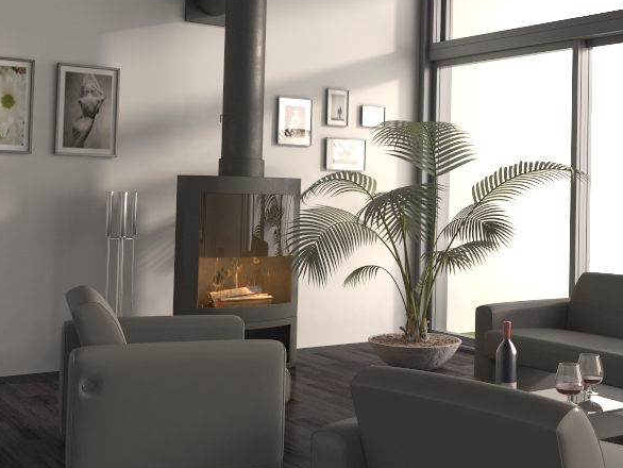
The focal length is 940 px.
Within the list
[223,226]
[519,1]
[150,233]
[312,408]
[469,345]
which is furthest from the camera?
[519,1]

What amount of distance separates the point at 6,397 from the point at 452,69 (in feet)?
14.0

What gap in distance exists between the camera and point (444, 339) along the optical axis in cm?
629

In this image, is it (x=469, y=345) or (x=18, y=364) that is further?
(x=469, y=345)

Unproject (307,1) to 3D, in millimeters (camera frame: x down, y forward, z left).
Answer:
(-1727, 6933, 32)

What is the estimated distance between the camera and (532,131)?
8.19 m

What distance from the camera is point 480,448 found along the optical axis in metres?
2.19

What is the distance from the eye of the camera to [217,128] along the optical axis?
6.61m

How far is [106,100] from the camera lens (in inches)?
243

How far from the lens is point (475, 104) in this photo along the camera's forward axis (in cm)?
784

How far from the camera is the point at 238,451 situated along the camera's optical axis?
3878 mm

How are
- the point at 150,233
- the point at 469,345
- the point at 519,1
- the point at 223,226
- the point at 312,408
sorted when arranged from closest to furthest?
1. the point at 312,408
2. the point at 223,226
3. the point at 150,233
4. the point at 469,345
5. the point at 519,1

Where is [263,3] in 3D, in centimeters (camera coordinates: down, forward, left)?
(-148, 602, 31)

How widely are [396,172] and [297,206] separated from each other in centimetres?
143

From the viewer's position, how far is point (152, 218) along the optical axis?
21.0 feet

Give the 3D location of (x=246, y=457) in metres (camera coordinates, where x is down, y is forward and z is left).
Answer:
(0.89, 3.89, 0.25)

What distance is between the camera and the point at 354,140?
23.6 ft

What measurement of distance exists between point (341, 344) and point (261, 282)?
4.20 ft

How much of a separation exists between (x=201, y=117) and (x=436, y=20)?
2.14 meters

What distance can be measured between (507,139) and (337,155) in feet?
5.85

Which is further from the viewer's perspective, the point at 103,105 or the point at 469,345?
the point at 469,345

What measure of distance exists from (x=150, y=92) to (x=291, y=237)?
1.45 metres

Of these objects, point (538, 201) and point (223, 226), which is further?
point (538, 201)
